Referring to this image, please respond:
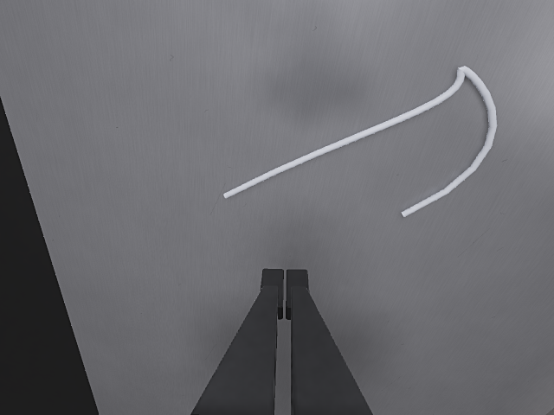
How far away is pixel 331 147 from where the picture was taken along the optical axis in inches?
8.66

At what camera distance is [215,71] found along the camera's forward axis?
206 mm

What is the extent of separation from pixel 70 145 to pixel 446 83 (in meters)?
0.254

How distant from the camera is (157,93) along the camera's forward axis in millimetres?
217

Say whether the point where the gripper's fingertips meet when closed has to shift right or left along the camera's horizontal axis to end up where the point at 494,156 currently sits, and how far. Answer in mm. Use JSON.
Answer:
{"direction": "right", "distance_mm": 136}

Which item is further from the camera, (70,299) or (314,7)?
(70,299)

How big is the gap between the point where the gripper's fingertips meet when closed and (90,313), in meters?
0.292

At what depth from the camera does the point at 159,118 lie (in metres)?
0.226

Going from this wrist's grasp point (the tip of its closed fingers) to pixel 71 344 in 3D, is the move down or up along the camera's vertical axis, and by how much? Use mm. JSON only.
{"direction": "down", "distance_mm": 709}

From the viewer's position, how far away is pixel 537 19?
175 mm

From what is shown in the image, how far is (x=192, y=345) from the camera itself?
0.359 meters

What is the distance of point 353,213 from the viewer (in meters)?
0.250

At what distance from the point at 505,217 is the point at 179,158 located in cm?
23.5

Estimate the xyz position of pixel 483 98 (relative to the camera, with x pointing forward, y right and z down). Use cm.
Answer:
(19.6, 12.0, -6.3)

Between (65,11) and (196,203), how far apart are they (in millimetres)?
142

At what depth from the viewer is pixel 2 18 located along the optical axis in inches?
7.96

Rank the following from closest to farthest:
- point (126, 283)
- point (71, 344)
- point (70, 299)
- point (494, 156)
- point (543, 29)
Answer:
point (543, 29)
point (494, 156)
point (126, 283)
point (70, 299)
point (71, 344)

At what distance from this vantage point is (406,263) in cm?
27.0

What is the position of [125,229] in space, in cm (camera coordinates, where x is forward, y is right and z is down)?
(28.2, -12.6, 1.8)

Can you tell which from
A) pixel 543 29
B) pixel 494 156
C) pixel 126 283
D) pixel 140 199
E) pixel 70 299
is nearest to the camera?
pixel 543 29

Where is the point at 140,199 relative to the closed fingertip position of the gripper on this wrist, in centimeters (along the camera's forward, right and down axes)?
(11.7, -11.0, -3.6)

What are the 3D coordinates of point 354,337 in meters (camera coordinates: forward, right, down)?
(0.325, 0.075, 0.126)

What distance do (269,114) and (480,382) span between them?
13.48 inches

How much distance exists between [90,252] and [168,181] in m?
0.114

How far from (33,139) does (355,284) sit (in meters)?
0.273

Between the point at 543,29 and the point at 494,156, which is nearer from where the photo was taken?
the point at 543,29
